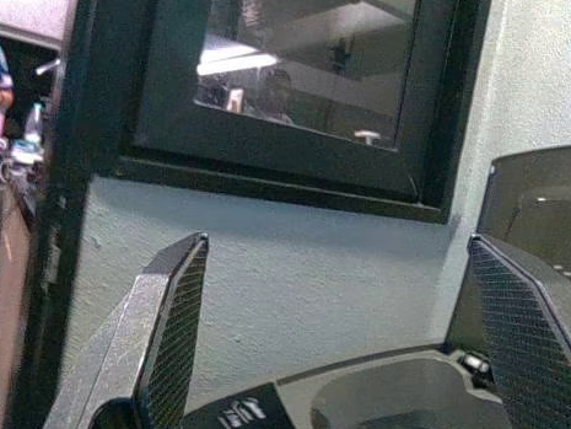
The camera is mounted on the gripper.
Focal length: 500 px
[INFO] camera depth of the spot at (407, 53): 30 inches
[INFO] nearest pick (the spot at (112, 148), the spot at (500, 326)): the spot at (500, 326)
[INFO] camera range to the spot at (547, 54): 29 inches
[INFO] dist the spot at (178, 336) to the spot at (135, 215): 19 inches
